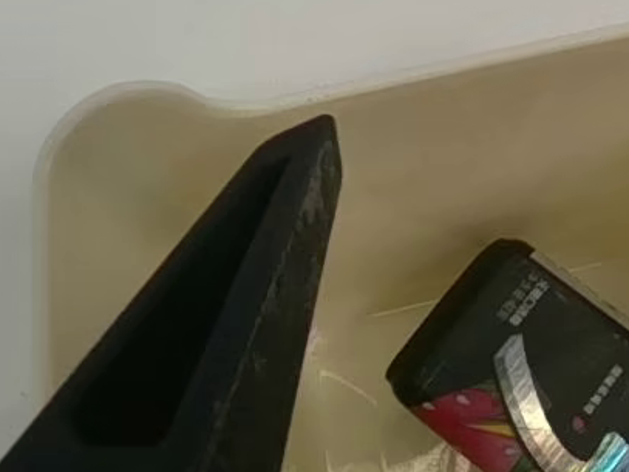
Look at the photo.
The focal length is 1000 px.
depth at the spot at (x=436, y=51) ... 0.28 meters
the spot at (x=180, y=28) camera range ... 0.29 meters
distance camera to the spot at (x=512, y=311) ... 0.20 meters
the spot at (x=371, y=404) ↔ the spot at (x=512, y=311) distance ... 0.05 meters
